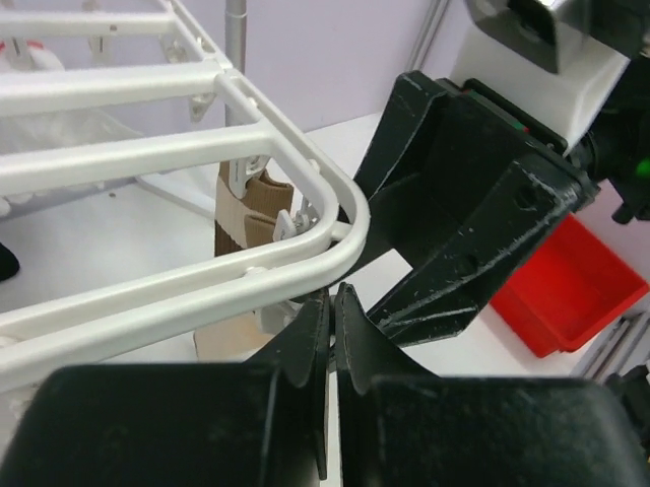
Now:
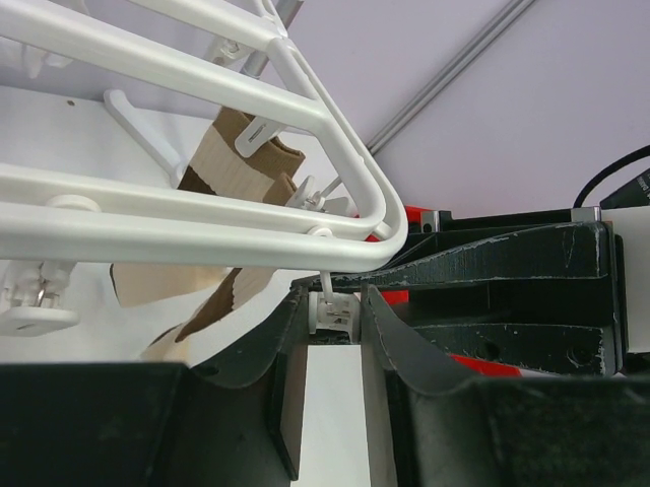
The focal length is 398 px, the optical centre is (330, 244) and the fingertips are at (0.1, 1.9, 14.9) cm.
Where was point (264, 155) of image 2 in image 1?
[254, 193]
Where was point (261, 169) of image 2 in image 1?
[257, 208]
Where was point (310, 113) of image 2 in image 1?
[254, 138]
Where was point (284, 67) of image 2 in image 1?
[231, 99]
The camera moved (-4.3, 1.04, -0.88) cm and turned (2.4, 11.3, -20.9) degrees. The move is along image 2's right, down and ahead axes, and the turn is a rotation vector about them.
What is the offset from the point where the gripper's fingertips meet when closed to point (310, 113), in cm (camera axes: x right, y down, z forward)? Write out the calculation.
Same point in image 1: (254, 138)
Lens distortion: small
With the camera's turn undone = (254, 138) rotated by (-2.4, -11.3, 20.9) degrees = (214, 115)
Shift in x = 214 - 310 = -96 px
Pixels from centre = 214 - 330 = -116 px
Depth = (focal length * move right - pixels from centre * move ahead) / shift = (398 * (-4.3) - (-116) * (-0.88)) / (-96) = (-1711.4 - 102.08) / (-96) = -1813.48 / (-96) = 18.9 cm
Right of the camera = (x - centre x) * depth / focal length = (310 - 330) * 18.9 / 398 = -0.9 cm
Down from the camera = (y - centre y) * depth / focal length = (113 - 244) * 18.9 / 398 = -6.2 cm
Offset = (right, down, depth) - fingertips = (-0.9, -6.2, 18.9) - (0.1, 1.9, 14.9) = (-1.0, -8.1, 4.0) cm
Between the fingers? no
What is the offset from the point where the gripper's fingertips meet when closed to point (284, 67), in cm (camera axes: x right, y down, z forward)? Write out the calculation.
Same point in image 1: (231, 99)
Lens distortion: small
With the camera's turn undone = (231, 99) rotated by (-2.4, -11.3, 20.9) degrees = (206, 69)
Shift in x = 206 - 284 = -78 px
Pixels from centre = 206 - 330 = -124 px
Depth = (focal length * move right - pixels from centre * move ahead) / shift = (398 * (-4.3) - (-124) * (-0.88)) / (-78) = (-1711.4 - 109.12) / (-78) = -1820.52 / (-78) = 23.3 cm
Right of the camera = (x - centre x) * depth / focal length = (284 - 330) * 23.3 / 398 = -2.7 cm
Down from the camera = (y - centre y) * depth / focal length = (67 - 244) * 23.3 / 398 = -10.4 cm
Offset = (right, down, depth) - fingertips = (-2.7, -10.4, 23.3) - (0.1, 1.9, 14.9) = (-2.8, -12.3, 8.4) cm
Between the fingers? no
